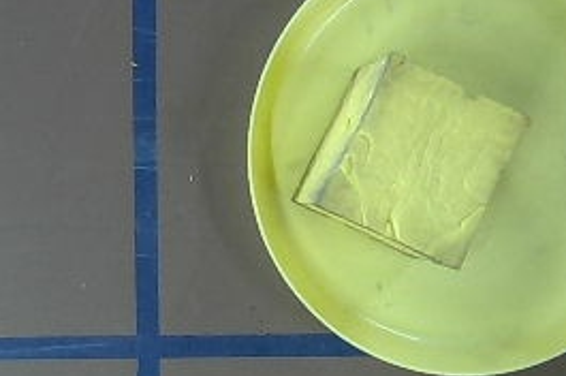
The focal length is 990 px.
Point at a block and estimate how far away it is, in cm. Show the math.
Position in the image: (411, 163)
Edges: (373, 237), (449, 79)
Span in pixels = sqrt((449 - 373)^2 + (237 - 79)^2) = 175 px
True span: about 6.4 cm
Depth = focal length * true span / span in pixels = 990 * 6.4 / 175 = 36.2 cm
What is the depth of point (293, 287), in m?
0.407
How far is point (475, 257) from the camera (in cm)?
42.4
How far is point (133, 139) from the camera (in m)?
0.419
